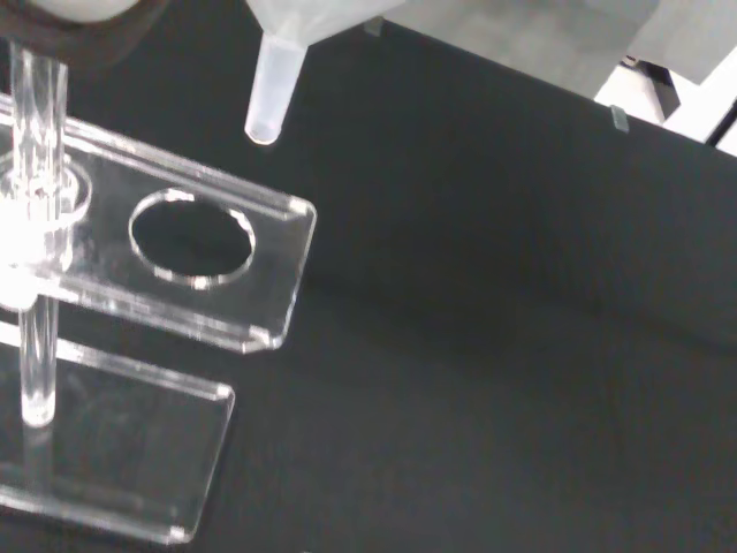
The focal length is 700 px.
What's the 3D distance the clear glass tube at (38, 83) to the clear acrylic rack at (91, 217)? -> about 5.1 cm
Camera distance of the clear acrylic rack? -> about 25.3 cm
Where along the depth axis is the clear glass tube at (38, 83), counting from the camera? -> about 22.0 cm
